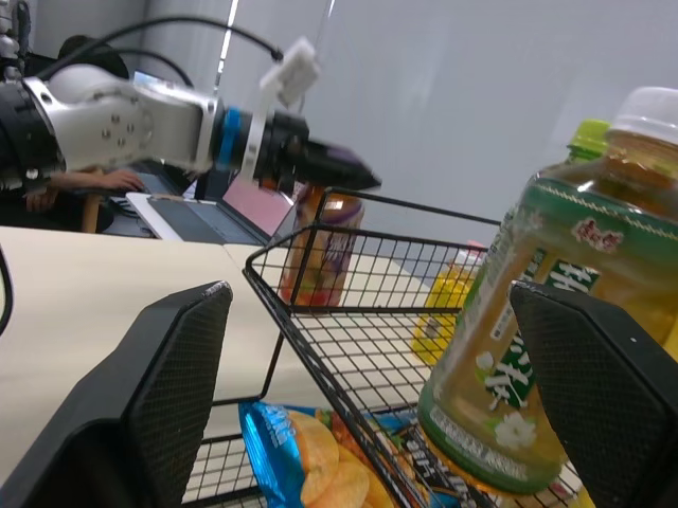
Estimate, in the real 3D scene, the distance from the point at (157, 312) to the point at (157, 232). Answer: about 103.8 centimeters
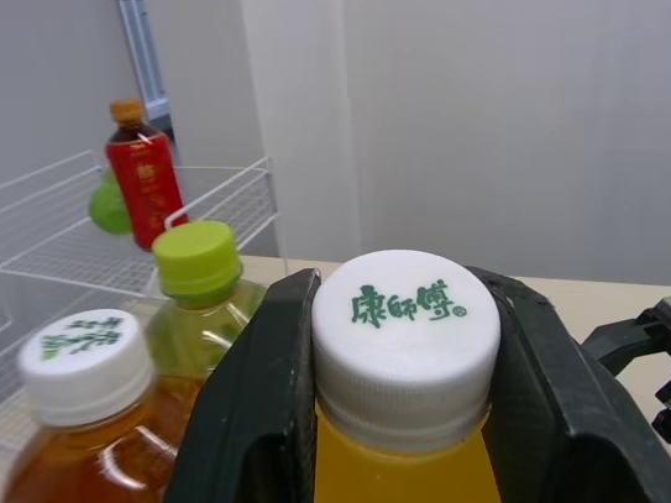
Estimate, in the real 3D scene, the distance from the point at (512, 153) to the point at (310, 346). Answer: about 88.1 centimeters
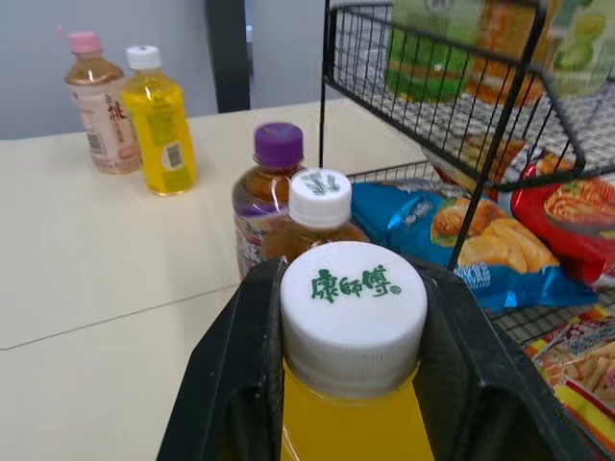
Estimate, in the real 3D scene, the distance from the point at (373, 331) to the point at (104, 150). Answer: about 47.4 centimeters
